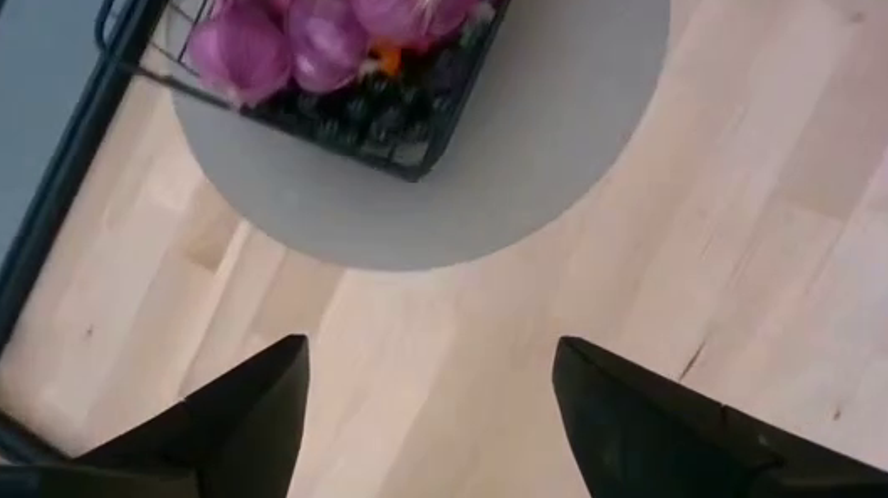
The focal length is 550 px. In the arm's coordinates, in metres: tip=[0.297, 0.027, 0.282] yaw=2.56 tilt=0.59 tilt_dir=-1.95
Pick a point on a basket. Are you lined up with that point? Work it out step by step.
Basket: pixel (383, 121)
Spot straight below the gripper: (450, 393)
Offset right in the picture ≈ -0.037 m
Offset up in the picture ≈ 0.176 m
Picture right, in the arm's axes = (cos(yaw), sin(yaw)) = (cos(2.56), sin(2.56)) = (-0.836, 0.549)
Picture up, in the arm's axes = (-sin(yaw), cos(yaw)) = (-0.549, -0.836)
Move = offset right × picture right + offset up × picture up = -0.037 × (-0.836, 0.549) + 0.176 × (-0.549, -0.836) = (-0.066, -0.167) m
Goal = tip + move = (0.297, 0.027) + (-0.066, -0.167) = (0.231, -0.140) m
Length of the move = √((-0.066)² + (-0.167)²) = 0.180 m
Lined up (within 0.02 m)? 0.180 ≥ 0.02, so no
